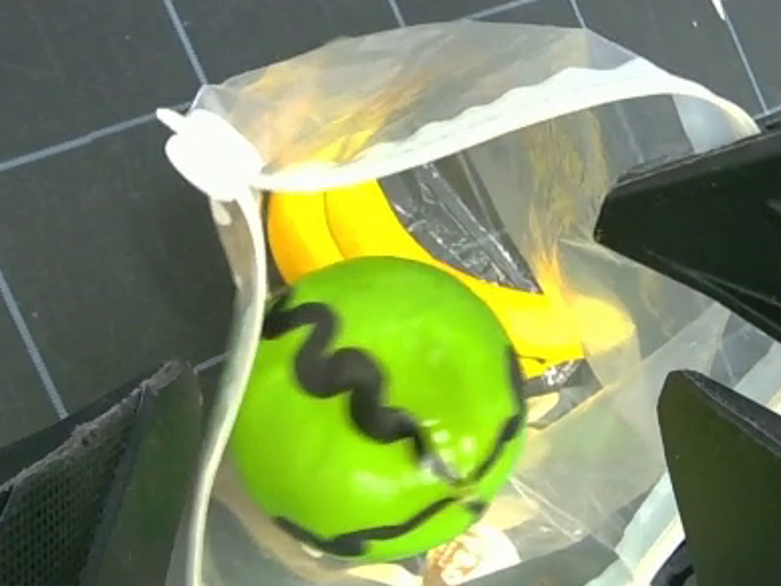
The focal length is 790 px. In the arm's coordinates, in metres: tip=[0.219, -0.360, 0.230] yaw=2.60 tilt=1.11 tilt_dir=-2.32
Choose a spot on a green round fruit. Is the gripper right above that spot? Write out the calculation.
Green round fruit: pixel (377, 431)
Where the gripper would land: (376, 402)
Offset right in the picture ≈ 0.001 m
Offset up in the picture ≈ -0.006 m
Picture right, in the arm's axes = (cos(yaw), sin(yaw)) = (cos(2.60), sin(2.60)) = (-0.857, 0.516)
Picture up, in the arm's axes = (-sin(yaw), cos(yaw)) = (-0.516, -0.857)
Move = offset right × picture right + offset up × picture up = 0.001 × (-0.857, 0.516) + (-0.006) × (-0.516, -0.857) = (0.002, 0.006) m
Goal = tip + move = (0.219, -0.360) + (0.002, 0.006) = (0.221, -0.354) m
Length of the move = √(0.002² + 0.006²) = 0.006 m
Lined up (within 0.02 m)? 0.006 < 0.02, so yes
